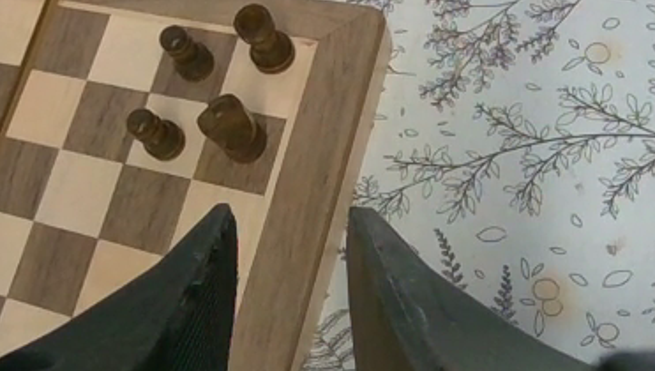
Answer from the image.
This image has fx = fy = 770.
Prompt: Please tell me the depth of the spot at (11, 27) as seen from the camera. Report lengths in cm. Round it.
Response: approximately 33 cm

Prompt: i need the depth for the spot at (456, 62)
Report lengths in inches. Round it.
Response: approximately 12 in

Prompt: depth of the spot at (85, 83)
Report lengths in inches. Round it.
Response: approximately 12 in

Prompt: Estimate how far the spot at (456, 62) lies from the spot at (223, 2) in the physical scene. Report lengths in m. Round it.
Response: approximately 0.10 m

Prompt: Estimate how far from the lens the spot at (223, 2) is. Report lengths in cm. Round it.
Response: approximately 31 cm

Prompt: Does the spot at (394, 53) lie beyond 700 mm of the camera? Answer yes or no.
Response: no

